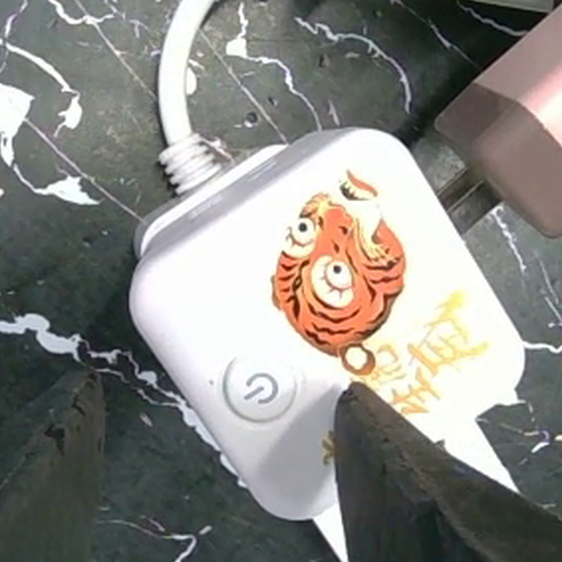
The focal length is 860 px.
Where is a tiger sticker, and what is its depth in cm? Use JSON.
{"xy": [340, 267], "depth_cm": 14.8}
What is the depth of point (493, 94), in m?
0.163
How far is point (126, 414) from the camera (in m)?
0.239
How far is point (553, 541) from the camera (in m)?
0.079
